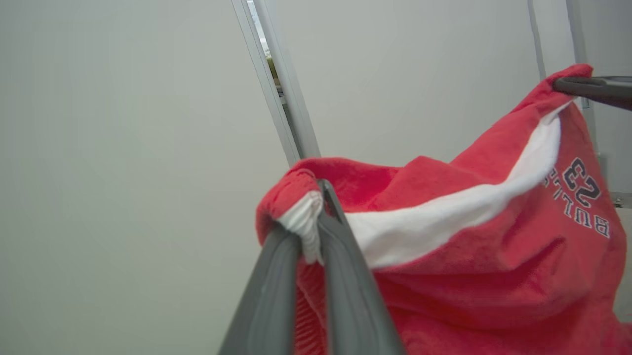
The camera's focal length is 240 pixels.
- Would you say point (x=77, y=177) lies more than 60 centimetres from where the camera is? (yes/no)
- No.
- How far does point (x=230, y=107) lie from the point of view of this shot? Answer in cm. Don't use digits.
- Forty-six centimetres.
- Does the camera see point (x=69, y=171) from a shorter distance than point (x=387, y=62)? (yes/no)
- Yes.
- Which of point (x=176, y=233) or point (x=352, y=71) is the shorter distance from the camera?
- Point (x=176, y=233).
